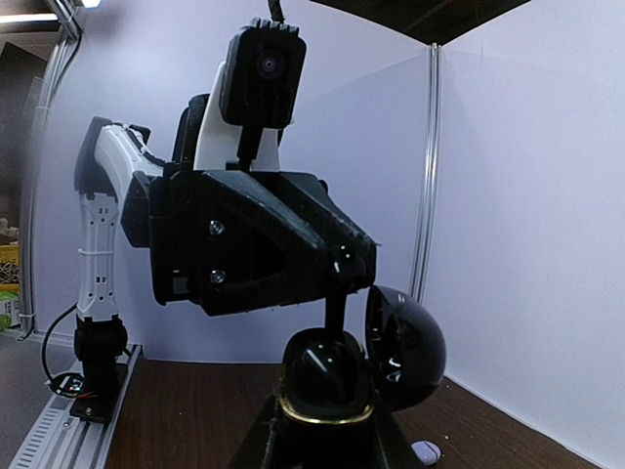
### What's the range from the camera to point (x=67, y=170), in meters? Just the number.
0.59

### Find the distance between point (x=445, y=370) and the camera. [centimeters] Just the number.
76

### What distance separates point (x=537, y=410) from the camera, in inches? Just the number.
19

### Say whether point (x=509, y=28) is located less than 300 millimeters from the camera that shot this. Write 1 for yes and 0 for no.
0

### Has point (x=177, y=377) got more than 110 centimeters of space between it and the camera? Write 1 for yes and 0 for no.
0

